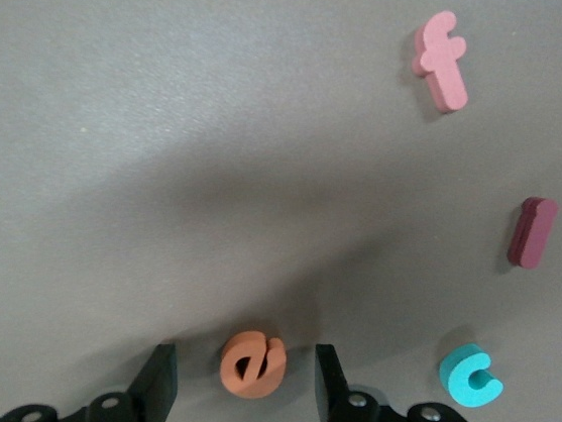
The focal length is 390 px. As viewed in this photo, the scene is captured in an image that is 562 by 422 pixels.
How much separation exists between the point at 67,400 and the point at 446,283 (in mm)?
159

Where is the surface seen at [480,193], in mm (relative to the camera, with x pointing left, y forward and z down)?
(-78, 154, -7)

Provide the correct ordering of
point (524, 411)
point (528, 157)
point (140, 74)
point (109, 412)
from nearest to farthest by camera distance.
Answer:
point (109, 412)
point (140, 74)
point (528, 157)
point (524, 411)

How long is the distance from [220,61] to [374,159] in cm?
6.6

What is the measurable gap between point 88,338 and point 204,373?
47 mm

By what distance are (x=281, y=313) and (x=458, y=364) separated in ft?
0.25

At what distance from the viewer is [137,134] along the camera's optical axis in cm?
13.6

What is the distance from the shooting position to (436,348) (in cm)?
16.4

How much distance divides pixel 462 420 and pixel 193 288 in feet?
0.32

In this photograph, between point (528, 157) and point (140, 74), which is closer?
point (140, 74)

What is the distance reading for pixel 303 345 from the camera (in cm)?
15.7

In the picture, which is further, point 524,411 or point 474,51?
point 524,411

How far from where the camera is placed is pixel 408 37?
141 millimetres

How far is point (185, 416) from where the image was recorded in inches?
6.18

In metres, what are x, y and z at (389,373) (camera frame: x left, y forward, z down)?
(-0.046, 0.164, 0.068)

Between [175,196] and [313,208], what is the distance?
51 millimetres

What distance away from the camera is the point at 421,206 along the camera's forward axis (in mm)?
152

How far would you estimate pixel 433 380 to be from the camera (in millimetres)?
167

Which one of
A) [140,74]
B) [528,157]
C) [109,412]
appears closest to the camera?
[109,412]

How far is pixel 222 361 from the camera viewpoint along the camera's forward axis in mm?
148

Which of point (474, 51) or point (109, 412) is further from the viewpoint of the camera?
point (474, 51)

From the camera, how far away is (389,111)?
0.14 meters

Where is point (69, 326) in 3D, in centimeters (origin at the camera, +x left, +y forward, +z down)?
(8.1, 14.5, 4.4)
